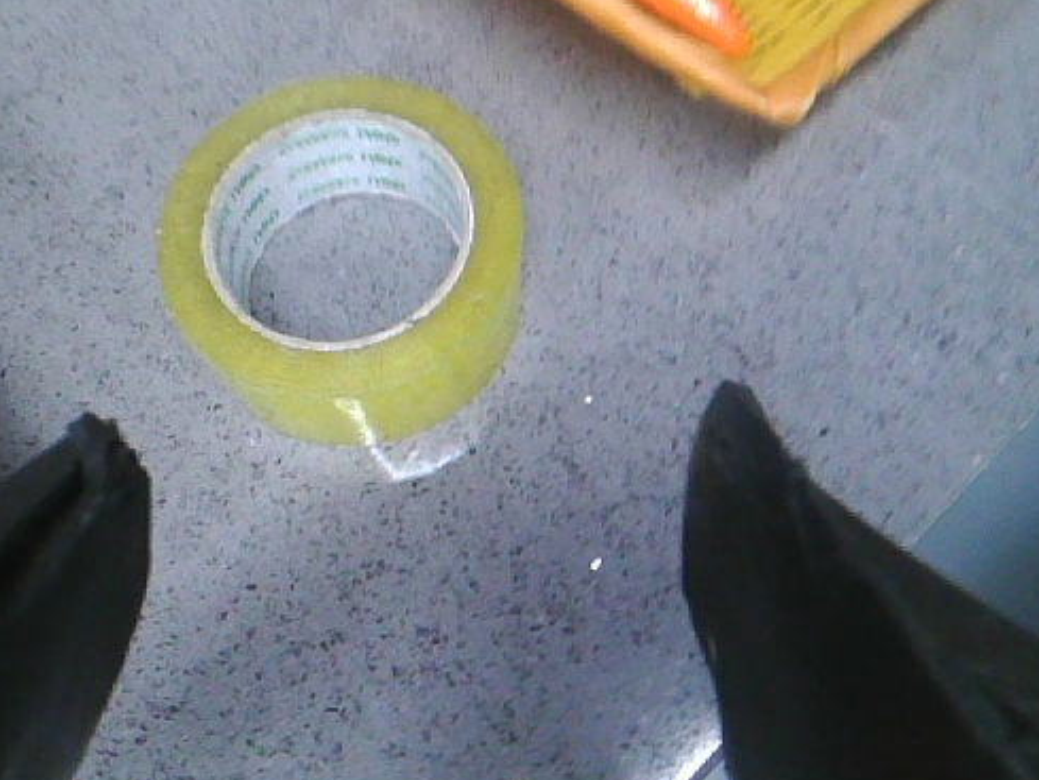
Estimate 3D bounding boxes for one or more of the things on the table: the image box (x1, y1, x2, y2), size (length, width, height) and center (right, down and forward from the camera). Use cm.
- clear yellow tape roll: [159, 77, 525, 446], [10.8, 10.6, 4.8], [-5.3, -3.8, 32.4] cm

